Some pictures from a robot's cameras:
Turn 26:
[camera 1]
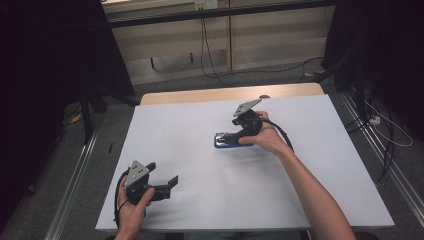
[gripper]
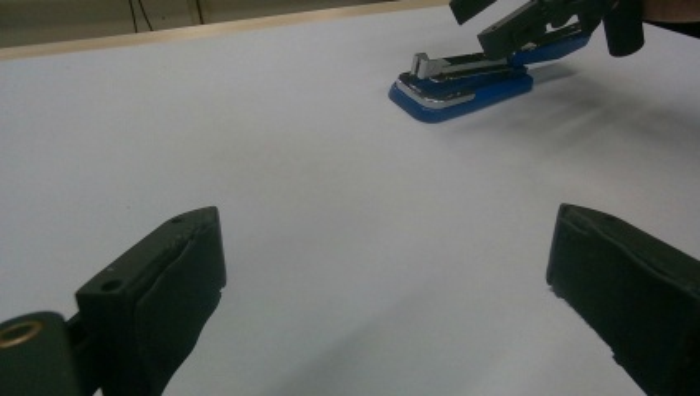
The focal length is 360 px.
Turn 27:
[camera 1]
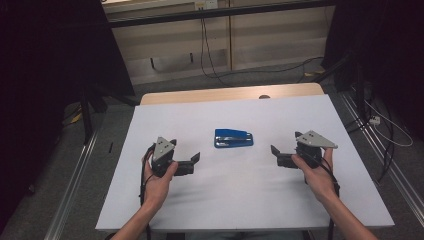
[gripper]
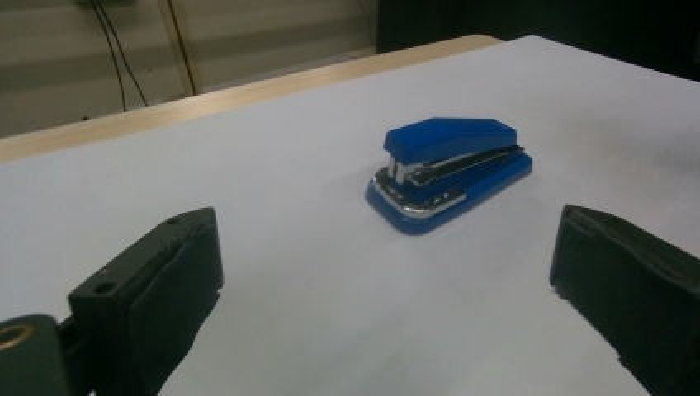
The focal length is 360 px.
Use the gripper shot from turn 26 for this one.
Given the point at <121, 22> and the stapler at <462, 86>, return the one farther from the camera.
the point at <121, 22>
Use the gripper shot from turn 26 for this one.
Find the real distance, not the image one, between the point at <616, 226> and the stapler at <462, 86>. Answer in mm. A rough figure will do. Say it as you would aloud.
two hundred thirty-five millimetres
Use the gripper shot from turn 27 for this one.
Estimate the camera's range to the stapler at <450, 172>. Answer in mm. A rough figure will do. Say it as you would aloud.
two hundred forty-two millimetres
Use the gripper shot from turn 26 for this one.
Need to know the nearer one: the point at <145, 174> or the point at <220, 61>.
the point at <145, 174>
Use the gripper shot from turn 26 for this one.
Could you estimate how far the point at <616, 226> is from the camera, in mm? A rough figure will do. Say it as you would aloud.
seventy-eight millimetres
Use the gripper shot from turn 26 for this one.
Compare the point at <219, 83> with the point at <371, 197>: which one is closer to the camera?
the point at <371, 197>
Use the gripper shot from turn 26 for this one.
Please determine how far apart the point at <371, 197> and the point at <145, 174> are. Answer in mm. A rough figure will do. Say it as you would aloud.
one hundred thirty-six millimetres
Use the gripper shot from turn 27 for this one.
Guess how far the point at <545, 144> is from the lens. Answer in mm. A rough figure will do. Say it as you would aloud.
three hundred eighteen millimetres
